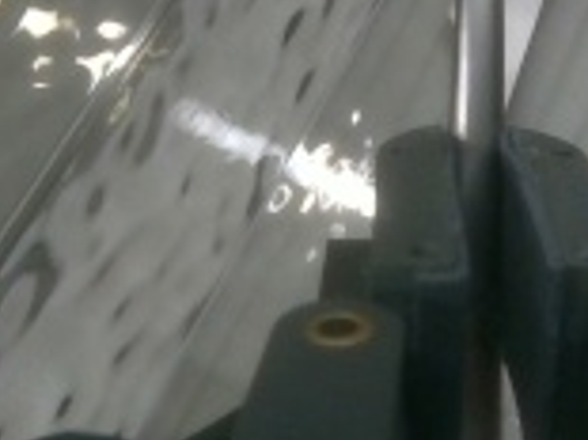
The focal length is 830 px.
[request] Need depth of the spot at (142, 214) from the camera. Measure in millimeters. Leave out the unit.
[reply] 149
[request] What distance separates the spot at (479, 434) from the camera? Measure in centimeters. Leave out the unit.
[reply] 9
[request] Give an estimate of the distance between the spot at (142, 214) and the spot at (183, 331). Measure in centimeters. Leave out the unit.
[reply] 5
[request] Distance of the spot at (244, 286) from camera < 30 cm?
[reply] Yep.
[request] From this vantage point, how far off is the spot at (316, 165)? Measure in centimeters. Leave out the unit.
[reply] 20
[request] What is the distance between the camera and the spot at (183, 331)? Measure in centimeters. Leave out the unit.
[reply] 19
